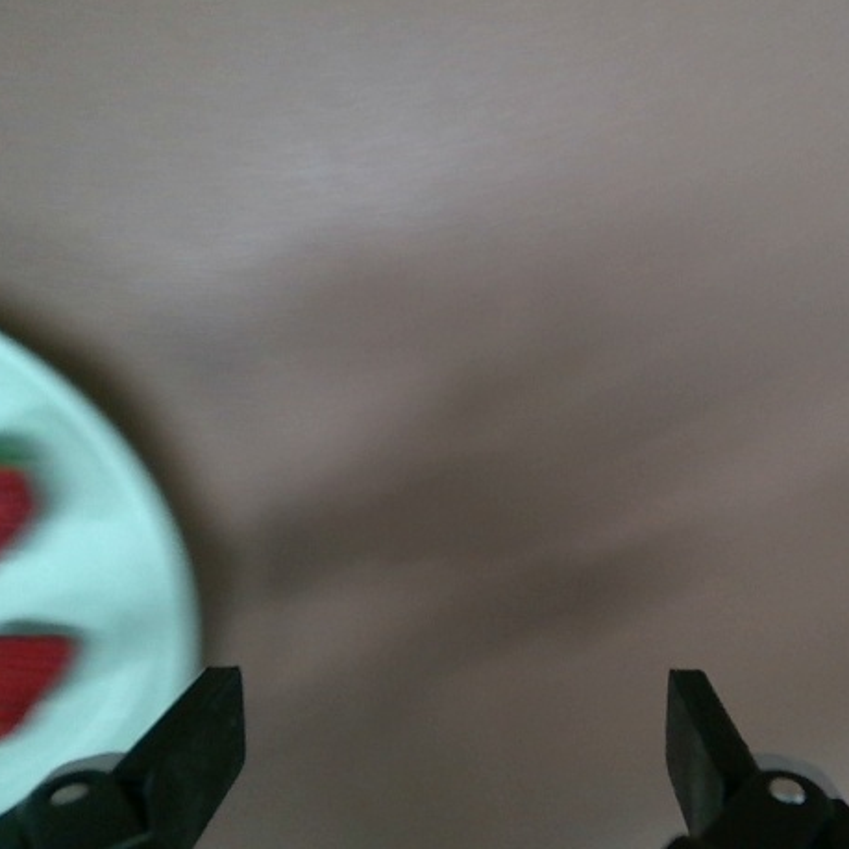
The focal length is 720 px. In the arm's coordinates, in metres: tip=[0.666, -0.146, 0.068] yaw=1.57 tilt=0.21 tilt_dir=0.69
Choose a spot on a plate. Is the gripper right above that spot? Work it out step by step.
Plate: pixel (128, 572)
Where the gripper would land: (441, 547)
Error right in the picture ≈ -0.094 m
Error up in the picture ≈ 0.004 m
Picture right, in the arm's axes = (cos(yaw), sin(yaw)) = (cos(1.57), sin(1.57)) = (0.001, 1.000)
Picture up, in the arm's axes = (-sin(yaw), cos(yaw)) = (-1.000, 0.001)
Move = error right · picture right + error up · picture up = -0.094 · (0.001, 1.000) + 0.004 · (-1.000, 0.001) = (-0.004, -0.094) m
Goal = tip + move = (0.666, -0.146) + (-0.004, -0.094) = (0.662, -0.240) m
Length of the move = √((-0.004)² + (-0.094)²) = 0.094 m
Lined up (within 0.02 m)? 0.094 ≥ 0.02, so no
